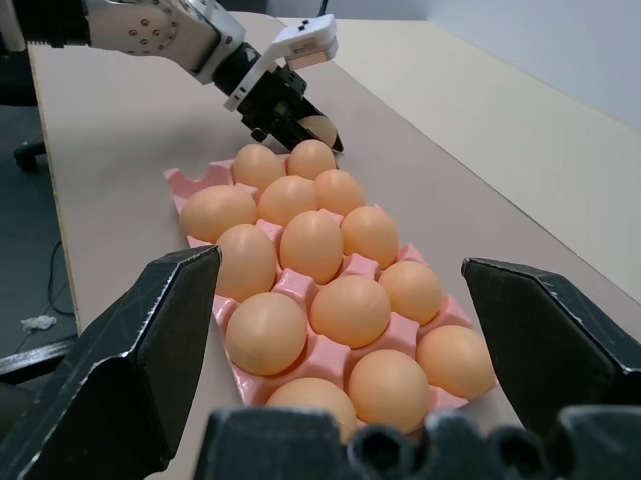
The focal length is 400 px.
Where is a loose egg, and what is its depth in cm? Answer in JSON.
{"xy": [318, 131], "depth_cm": 37.5}
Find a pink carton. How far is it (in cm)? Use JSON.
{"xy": [191, 182], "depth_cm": 30.4}
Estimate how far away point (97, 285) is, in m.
0.248
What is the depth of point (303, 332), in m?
0.197
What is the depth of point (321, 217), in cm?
25.1
